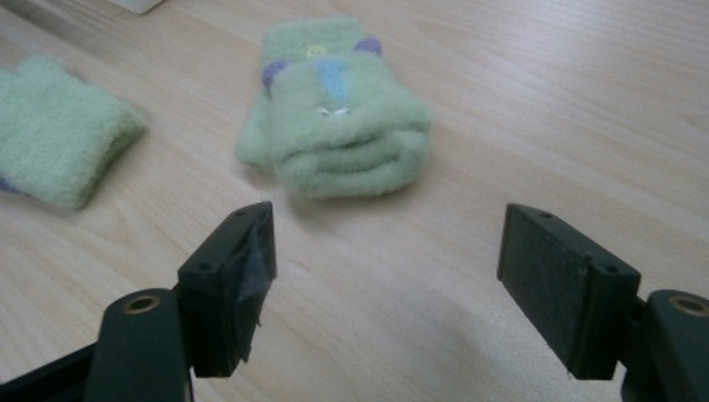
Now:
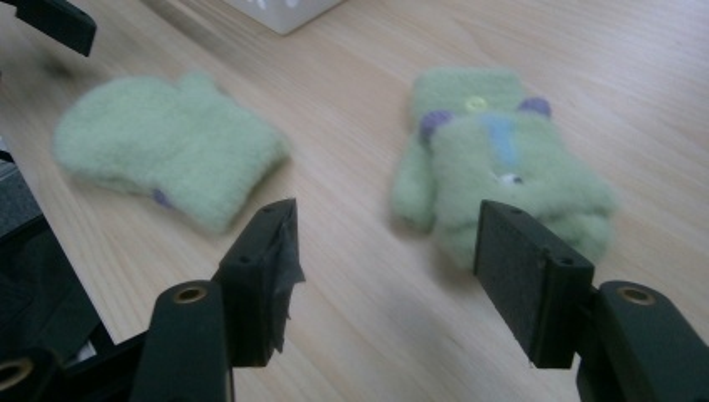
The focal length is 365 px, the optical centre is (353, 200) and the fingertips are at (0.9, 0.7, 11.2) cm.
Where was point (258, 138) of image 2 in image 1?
[101, 109]
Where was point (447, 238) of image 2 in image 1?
[280, 171]
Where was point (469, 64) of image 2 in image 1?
[312, 18]
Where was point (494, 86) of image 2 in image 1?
[333, 34]
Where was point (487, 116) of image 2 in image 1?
[321, 59]
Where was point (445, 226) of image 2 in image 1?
[275, 160]
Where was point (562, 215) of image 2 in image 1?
[381, 134]
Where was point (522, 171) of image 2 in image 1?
[351, 104]
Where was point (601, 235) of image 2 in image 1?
[415, 146]
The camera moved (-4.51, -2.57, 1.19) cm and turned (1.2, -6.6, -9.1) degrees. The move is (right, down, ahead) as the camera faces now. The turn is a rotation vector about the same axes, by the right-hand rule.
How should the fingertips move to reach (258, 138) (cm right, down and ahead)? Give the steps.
Match in image 1: (101, 109)
Lens distortion: small
With the camera's turn undone = (101, 109) rotated by (-1.2, 6.6, 9.1) degrees = (175, 90)
Parallax in x = 175 − 258 = -83 px
Pixels from centre = 175 − 353 = -178 px
Depth = (focal length × move right − pixels from centre × move ahead) / parallax = (365 × (-4.51) − (-178) × 1.19) / (-83) = (-1646.15 − (-211.82)) / (-83) = -1434.33 / (-83) = 17.3 cm
Right of the camera = (x − centre x) × depth / focal length = (258 − 353) × 17.3 / 365 = -4.5 cm
Down from the camera = (y − centre y) × depth / focal length = (138 − 200) × 17.3 / 365 = -2.9 cm
From the fingertips = (right, down, depth) − fingertips = (-4.5, -2.9, 17.3) − (0.9, 0.7, 11.2) = (-5.4, -3.6, 6.1) cm
Would the fingertips close on that exact spot? no
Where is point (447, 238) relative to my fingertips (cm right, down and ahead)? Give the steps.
Match in image 1: (280, 171)
Lens distortion: small
With the camera's turn undone = (280, 171) rotated by (-1.2, 6.6, 9.1) degrees = (328, 171)
Parallax in x = 328 − 447 = -119 px
Pixels from centre = 328 − 353 = -25 px
Depth = (focal length × move right − pixels from centre × move ahead) / parallax = (365 × (-4.51) − (-25) × 1.19) / (-119) = (-1646.15 − (-29.75)) / (-119) = -1616.4 / (-119) = 13.6 cm
Right of the camera = (x − centre x) × depth / focal length = (447 − 353) × 13.6 / 365 = 3.5 cm
Down from the camera = (y − centre y) × depth / focal length = (238 − 200) × 13.6 / 365 = 1.4 cm
From the fingertips = (right, down, depth) − fingertips = (3.5, 1.4, 13.6) − (0.9, 0.7, 11.2) = (2.6, 0.7, 2.4) cm
Would the fingertips close on that exact spot? no
